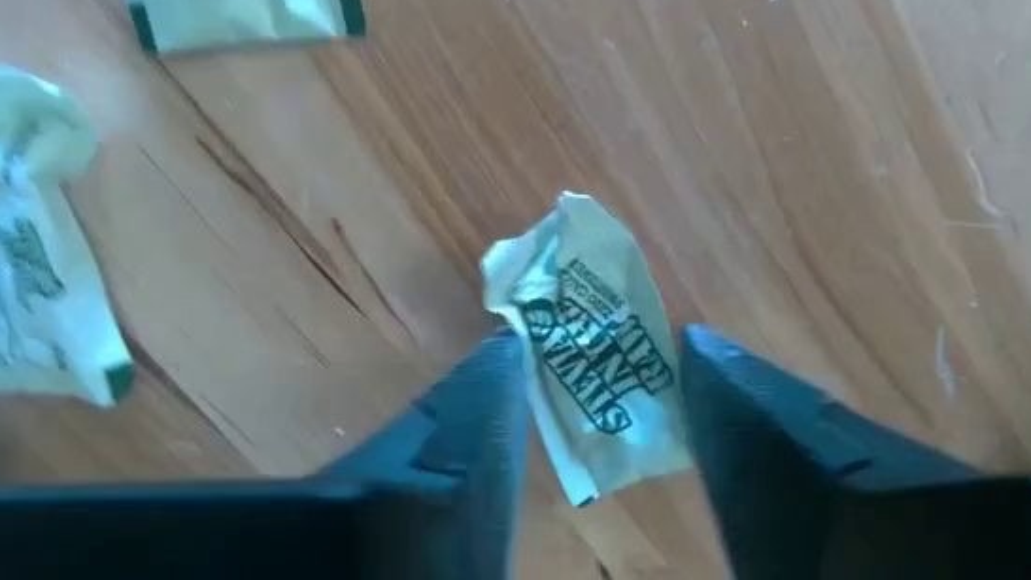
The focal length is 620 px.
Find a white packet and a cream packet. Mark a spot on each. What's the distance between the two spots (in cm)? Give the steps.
White packet: pixel (27, 327), depth ≈ 10.0 cm
Cream packet: pixel (569, 286), depth ≈ 9.8 cm
Offset in the image plane ≈ 8.9 cm
Depth offset = 10.0 - 9.8 = 0.2 cm
Straight-line distance = sqrt(offset in the image plane^2 + depth offset^2) = sqrt(8.9^2 + 0.2^2) = 8.9 cm
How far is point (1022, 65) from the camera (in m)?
0.101
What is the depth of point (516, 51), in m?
0.097
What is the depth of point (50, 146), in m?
0.095
